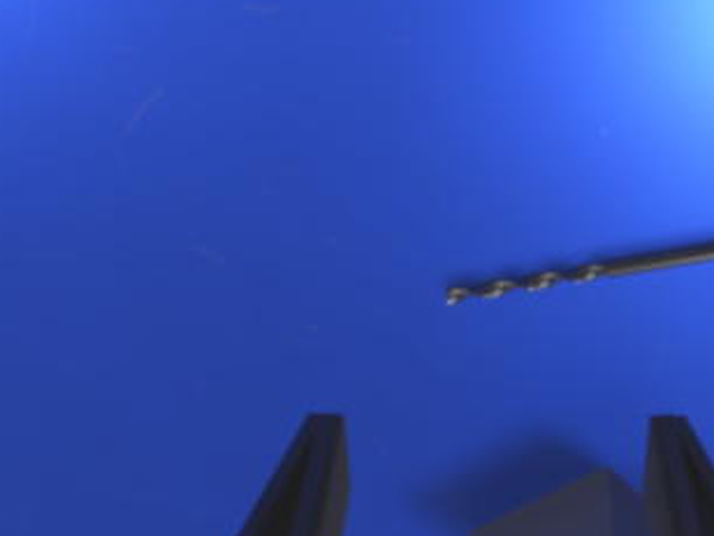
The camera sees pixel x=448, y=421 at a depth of 0.262 meters.
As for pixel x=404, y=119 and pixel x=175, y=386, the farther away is pixel x=175, y=386.
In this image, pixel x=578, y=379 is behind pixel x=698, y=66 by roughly 0.061 meters.
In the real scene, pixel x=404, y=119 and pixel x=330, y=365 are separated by 0.077 meters, point to point.
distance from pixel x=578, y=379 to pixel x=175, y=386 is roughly 0.104 meters
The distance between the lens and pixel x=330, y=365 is 0.254 meters.
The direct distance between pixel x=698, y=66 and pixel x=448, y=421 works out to 0.119 meters.
